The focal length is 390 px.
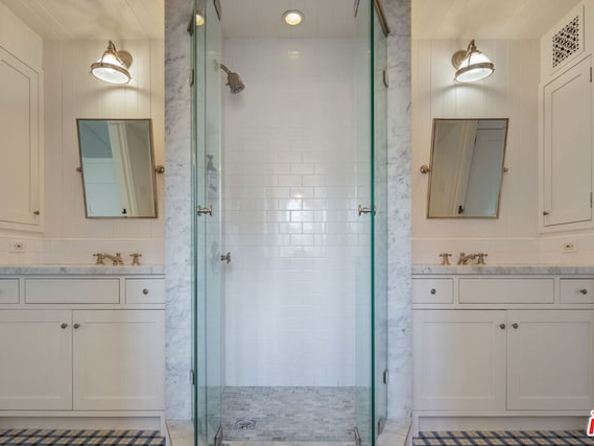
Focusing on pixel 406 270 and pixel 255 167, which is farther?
pixel 255 167

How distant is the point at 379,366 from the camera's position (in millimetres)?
1726

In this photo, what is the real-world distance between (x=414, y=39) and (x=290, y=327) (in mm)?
2143

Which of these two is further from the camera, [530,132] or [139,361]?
[530,132]

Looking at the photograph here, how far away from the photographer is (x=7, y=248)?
7.93 feet

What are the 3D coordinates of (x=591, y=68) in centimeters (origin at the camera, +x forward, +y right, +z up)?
(218, 167, 88)

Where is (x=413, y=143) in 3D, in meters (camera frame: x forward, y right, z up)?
(2.65, 0.80, 0.54)

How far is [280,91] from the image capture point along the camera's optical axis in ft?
8.75

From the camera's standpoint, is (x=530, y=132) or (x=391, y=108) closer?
(x=391, y=108)

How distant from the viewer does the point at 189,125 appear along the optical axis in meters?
2.03

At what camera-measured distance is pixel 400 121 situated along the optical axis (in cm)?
199

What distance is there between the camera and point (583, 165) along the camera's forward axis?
7.38ft

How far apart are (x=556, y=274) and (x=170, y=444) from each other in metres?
2.10

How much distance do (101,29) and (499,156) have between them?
281cm

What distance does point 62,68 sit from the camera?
2.72 meters

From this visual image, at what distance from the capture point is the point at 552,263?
8.17 feet

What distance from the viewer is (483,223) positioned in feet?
8.69

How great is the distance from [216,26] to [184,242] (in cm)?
104

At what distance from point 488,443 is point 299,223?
1628mm

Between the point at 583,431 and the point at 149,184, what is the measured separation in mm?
2950

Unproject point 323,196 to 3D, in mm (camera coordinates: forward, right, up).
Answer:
(2646, 179, 178)
